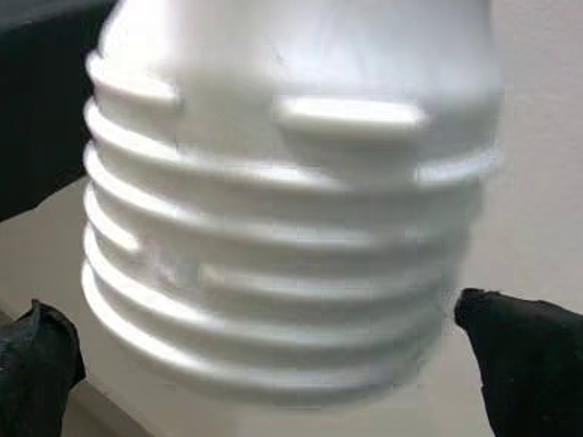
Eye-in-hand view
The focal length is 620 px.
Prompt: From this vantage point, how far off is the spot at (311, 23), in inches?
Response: 3 in

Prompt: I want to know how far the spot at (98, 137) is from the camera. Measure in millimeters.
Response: 80 mm

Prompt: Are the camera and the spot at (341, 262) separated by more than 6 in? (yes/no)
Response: no

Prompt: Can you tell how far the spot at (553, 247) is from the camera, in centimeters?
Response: 44 cm

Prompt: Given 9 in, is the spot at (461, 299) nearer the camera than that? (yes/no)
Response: yes

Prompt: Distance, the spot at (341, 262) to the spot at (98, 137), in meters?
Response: 0.04 m

